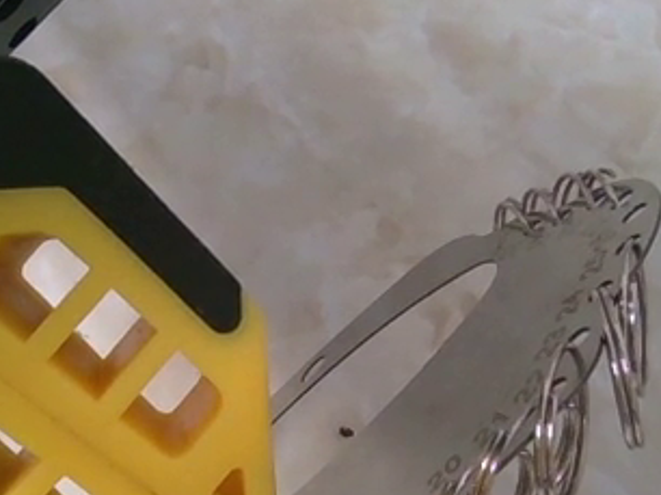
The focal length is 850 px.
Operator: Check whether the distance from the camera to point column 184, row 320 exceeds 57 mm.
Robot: yes
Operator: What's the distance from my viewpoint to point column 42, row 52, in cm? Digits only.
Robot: 31.2
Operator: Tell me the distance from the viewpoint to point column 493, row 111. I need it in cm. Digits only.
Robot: 28.9
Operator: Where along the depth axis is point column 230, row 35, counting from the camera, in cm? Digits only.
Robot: 31.1
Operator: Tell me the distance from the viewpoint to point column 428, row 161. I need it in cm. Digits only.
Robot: 28.1
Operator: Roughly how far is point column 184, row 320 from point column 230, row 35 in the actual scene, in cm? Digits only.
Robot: 23.1
